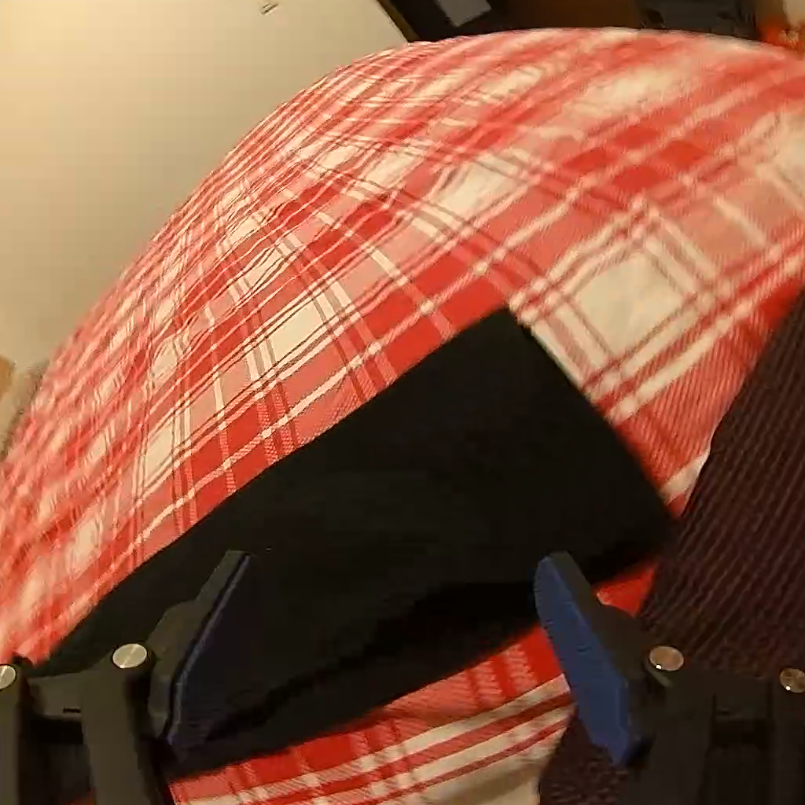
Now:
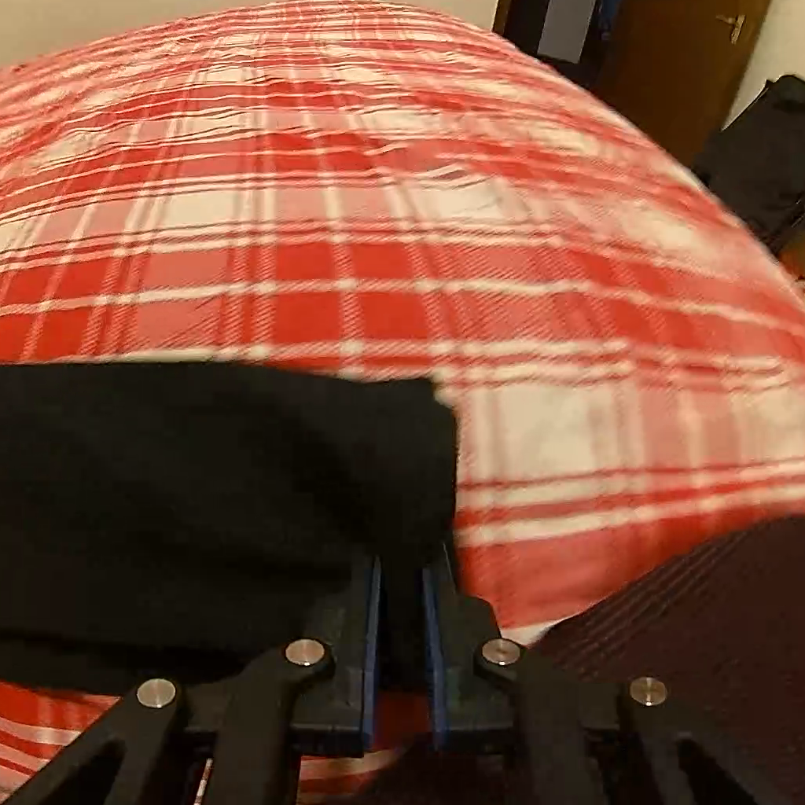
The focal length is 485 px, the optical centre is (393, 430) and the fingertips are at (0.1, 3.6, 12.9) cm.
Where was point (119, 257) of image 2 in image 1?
[261, 398]
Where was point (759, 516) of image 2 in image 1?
out of view
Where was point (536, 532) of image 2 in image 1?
[666, 379]
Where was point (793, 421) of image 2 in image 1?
out of view
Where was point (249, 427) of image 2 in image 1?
[407, 431]
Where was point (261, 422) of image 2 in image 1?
[411, 426]
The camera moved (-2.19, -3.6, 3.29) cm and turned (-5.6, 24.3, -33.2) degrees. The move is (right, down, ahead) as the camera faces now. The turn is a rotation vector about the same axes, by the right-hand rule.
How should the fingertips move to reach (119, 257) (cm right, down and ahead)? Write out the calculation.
In image 1: (261, 398)
Lens distortion: too large to triangulate
Depth by eye: about 22.4 cm
Right of the camera: about -15.1 cm
Down from the camera: about -9.5 cm
From the fingertips = (right, down, depth) - fingertips = (-15.1, -9.5, 22.4) - (0.1, 3.6, 12.9) = (-15.2, -13.1, 9.5) cm
Would the fingertips close on that exact spot? no
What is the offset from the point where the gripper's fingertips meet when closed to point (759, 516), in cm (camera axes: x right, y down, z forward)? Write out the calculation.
In image 1: out of view, so can't triangulate
Depth by eye: about 18.7 cm
Right of the camera: about 18.1 cm
Down from the camera: about 4.3 cm
From the fingertips = (right, down, depth) - fingertips = (18.1, 4.3, 18.7) - (0.1, 3.6, 12.9) = (18.0, 0.7, 5.8) cm
Would the fingertips close on that exact spot? no
